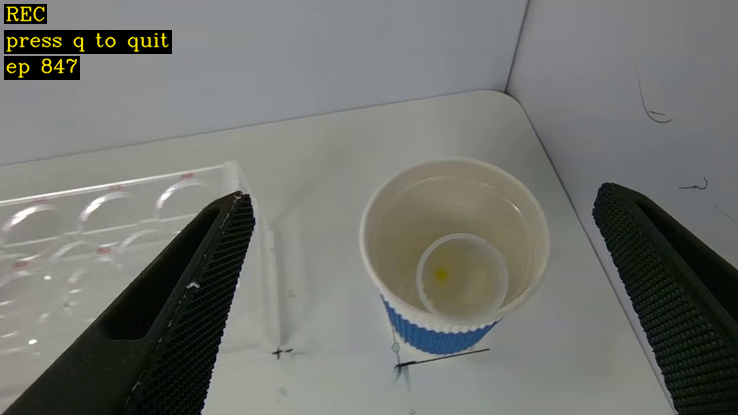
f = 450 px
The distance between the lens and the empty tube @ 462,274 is 0.18 m.
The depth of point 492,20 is 0.31 m.
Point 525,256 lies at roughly 0.18 m from the camera.
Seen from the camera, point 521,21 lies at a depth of 0.31 m.
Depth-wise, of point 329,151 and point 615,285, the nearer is point 615,285.
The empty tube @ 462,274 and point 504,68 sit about 0.22 m from each other.
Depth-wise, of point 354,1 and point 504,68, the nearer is point 354,1.
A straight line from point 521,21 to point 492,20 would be 0.02 m long.
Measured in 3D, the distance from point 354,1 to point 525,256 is 0.19 m.
